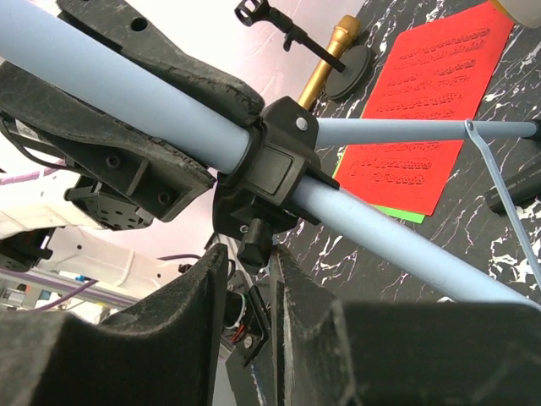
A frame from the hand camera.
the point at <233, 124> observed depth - 142 mm.
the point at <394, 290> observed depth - 407 mm.
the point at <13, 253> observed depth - 440 mm.
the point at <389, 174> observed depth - 492 mm.
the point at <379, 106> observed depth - 574 mm.
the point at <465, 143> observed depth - 412 mm.
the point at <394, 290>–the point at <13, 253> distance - 456 mm.
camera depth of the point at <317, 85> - 752 mm.
